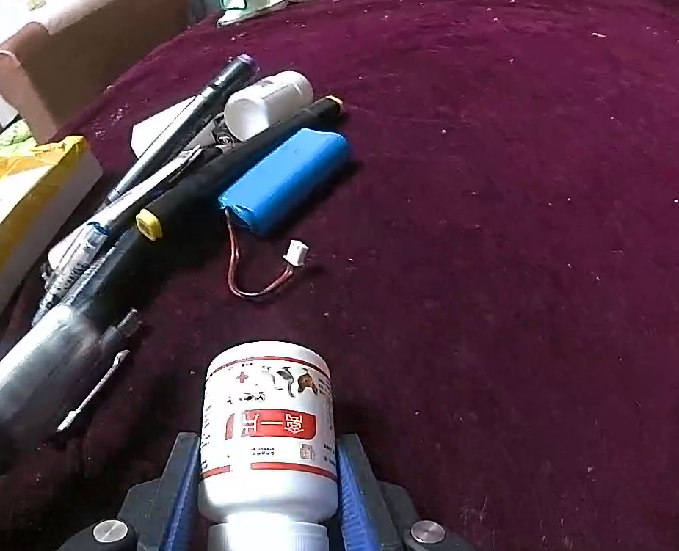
How much more distant from the viewpoint is the spot at (113, 205) than the spot at (233, 418)?
0.106m
Tell me the distance from the camera to the spot at (256, 430).
0.099m
how far behind the spot at (321, 453), depth-wise, is the spot at (434, 288)?
0.062m
Tell me which of the spot at (263, 261) and the spot at (377, 141) sits nearer to the lens.
The spot at (263, 261)
What is the direct line distance between the spot at (377, 141) and the spot at (233, 418)?
0.182m
